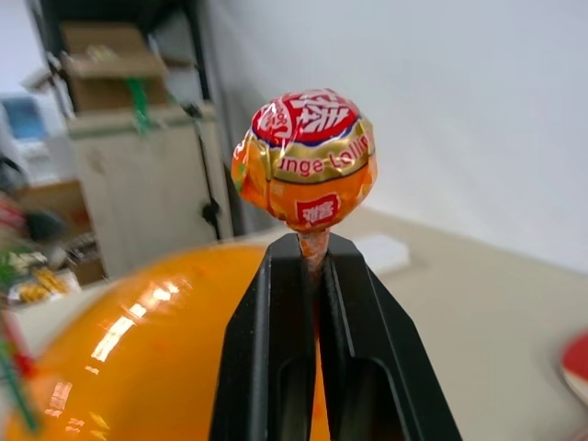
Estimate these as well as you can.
Calculate the distance from pixel (355, 186) to pixel (139, 125). I need it in centimeters.
94.4
Camera distance of pixel (330, 263) (centimeters)?
7.7
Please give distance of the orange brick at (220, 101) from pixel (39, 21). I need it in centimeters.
Not visible.
